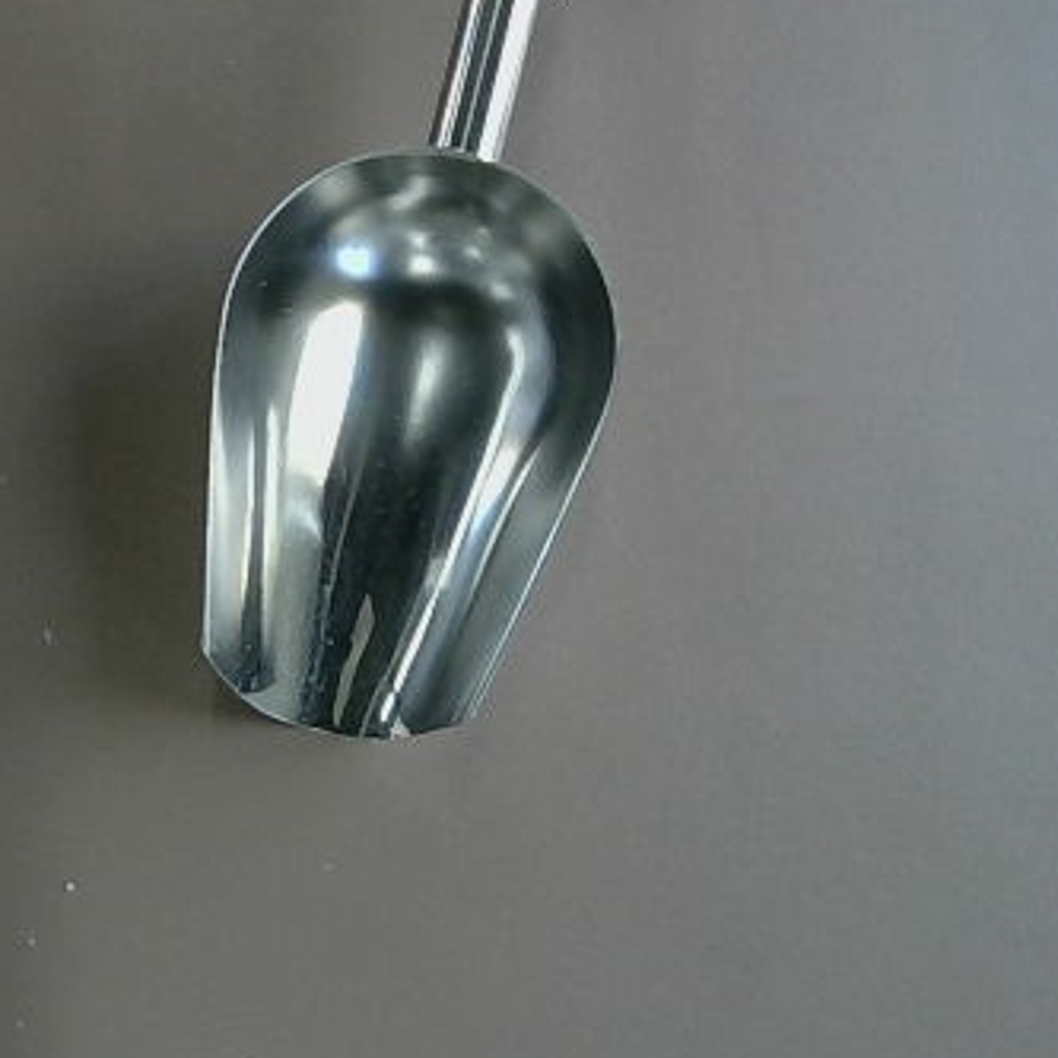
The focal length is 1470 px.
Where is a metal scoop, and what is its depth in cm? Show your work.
Pixel: (417, 338)
Opposite edges: (255, 236), (601, 279)
Size in the image = √((601 − 255)² + (279 − 236)²) = 349 px
Real size ≈ 8.4 cm
Distance = focal length × real size ÷ size in the image = 1470 × 8.4 ÷ 349 = 35.4 cm
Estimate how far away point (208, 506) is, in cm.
38.5
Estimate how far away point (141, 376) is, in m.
0.389
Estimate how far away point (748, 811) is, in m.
0.381
